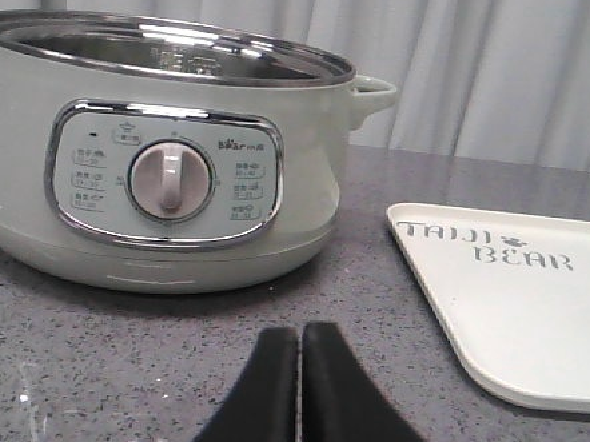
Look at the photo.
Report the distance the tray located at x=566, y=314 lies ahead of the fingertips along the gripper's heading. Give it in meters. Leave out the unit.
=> 0.268
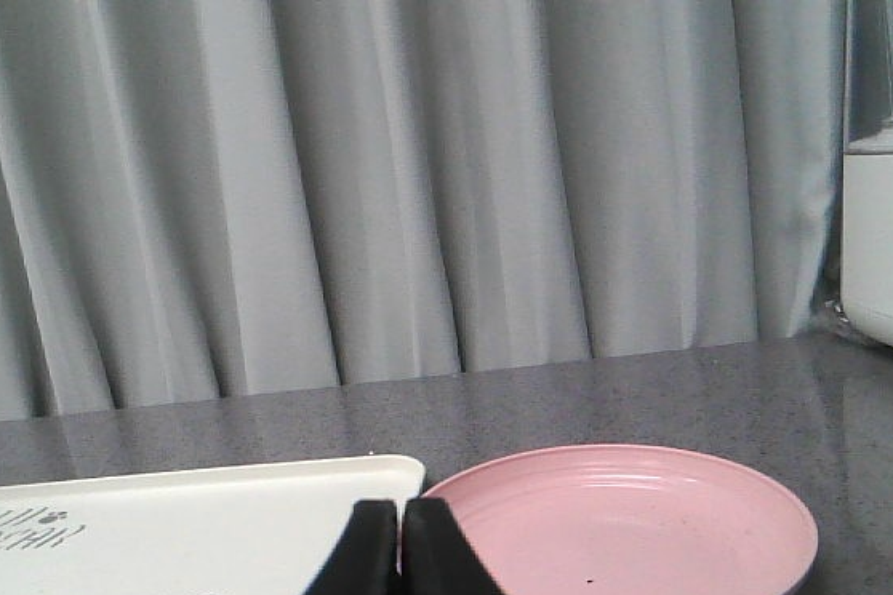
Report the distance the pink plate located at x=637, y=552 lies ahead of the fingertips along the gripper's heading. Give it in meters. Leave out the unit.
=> 0.231
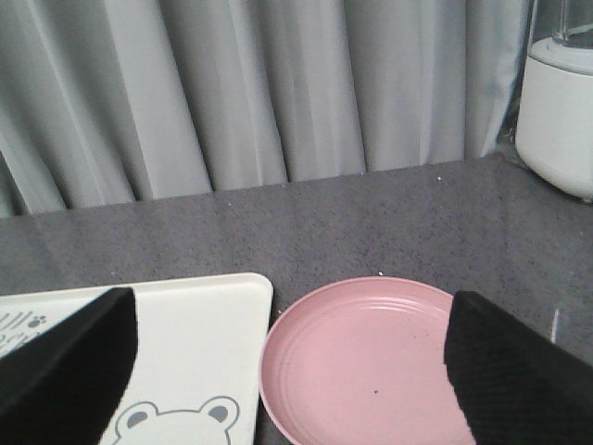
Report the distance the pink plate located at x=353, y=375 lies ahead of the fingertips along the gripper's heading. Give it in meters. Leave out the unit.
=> 0.211
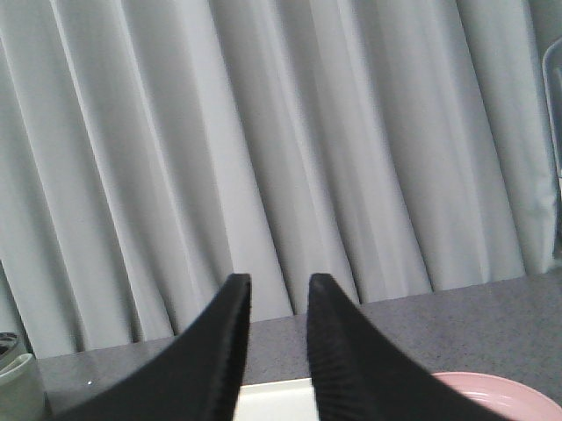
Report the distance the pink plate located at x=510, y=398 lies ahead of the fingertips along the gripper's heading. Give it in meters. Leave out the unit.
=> 0.217
